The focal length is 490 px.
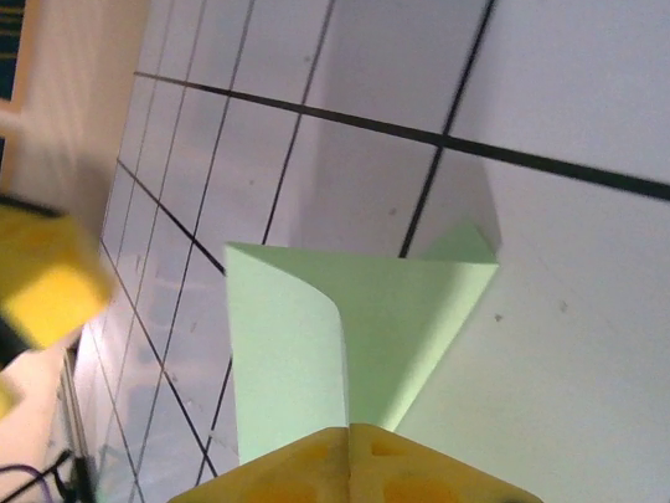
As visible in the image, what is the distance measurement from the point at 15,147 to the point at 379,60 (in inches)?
22.48

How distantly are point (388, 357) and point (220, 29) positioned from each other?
0.30m

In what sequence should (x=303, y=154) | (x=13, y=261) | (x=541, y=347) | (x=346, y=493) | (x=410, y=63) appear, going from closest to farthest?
(x=346, y=493) → (x=541, y=347) → (x=13, y=261) → (x=410, y=63) → (x=303, y=154)

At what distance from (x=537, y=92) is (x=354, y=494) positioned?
11.8cm

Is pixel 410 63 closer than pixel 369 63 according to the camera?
Yes

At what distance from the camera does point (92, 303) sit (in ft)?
0.52

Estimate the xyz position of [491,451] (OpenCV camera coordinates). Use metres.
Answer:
(0.043, 0.055, 0.132)

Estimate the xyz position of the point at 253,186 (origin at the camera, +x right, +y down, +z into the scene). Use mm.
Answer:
(-45, -36, 274)

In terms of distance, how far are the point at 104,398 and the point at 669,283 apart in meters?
0.51

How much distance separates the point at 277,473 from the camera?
0.233ft

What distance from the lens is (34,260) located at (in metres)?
0.16

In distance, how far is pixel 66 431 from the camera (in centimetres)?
62.9

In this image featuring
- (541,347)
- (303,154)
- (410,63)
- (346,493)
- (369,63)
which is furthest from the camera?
(303,154)

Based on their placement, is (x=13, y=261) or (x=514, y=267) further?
(x=13, y=261)

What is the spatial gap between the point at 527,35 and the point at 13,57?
623 mm

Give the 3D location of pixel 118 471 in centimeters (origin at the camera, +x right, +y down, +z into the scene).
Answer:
(-19.0, 19.3, 41.9)

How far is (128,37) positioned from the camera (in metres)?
0.62

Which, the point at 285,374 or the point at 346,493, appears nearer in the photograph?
the point at 346,493

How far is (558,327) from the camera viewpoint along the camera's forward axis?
0.400ft

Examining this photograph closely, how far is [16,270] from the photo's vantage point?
0.520 feet

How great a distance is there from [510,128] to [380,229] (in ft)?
0.19

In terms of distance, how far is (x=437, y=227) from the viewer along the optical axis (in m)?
0.16

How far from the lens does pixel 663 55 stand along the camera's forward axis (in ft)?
0.37
